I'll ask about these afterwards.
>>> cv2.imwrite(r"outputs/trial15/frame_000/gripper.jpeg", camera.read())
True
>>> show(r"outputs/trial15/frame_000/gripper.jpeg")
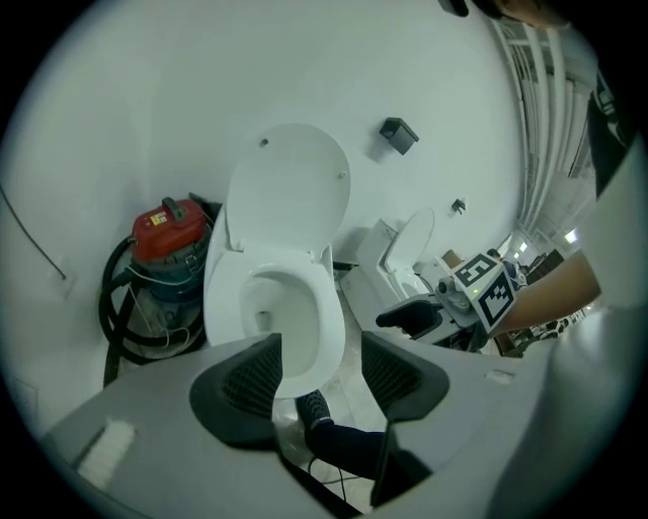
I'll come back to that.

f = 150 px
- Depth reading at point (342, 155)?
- 0.420 metres
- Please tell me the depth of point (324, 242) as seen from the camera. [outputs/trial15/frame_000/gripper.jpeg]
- 0.558 metres
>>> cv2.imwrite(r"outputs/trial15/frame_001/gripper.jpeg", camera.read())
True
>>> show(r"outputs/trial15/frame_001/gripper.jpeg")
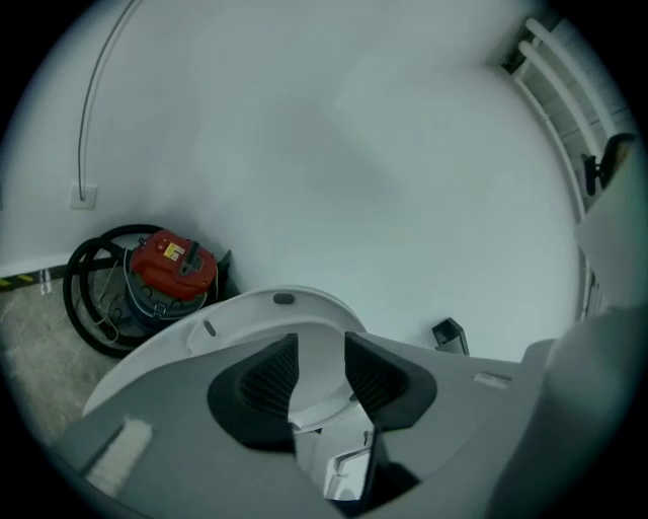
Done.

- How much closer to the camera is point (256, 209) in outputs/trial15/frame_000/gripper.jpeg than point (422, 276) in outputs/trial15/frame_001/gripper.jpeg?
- 0.136 metres
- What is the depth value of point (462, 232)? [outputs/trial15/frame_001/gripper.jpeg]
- 0.505 metres
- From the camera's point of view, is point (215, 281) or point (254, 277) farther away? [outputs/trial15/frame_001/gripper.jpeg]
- point (254, 277)
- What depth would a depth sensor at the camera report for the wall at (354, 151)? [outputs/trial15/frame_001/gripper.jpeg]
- 0.544 metres
